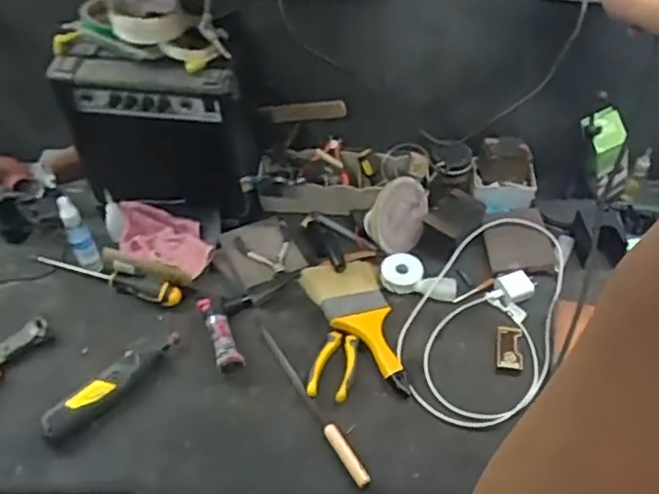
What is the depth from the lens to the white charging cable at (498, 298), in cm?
93.2
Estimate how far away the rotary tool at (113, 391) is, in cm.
82.2
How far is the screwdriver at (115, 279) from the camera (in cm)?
92.8
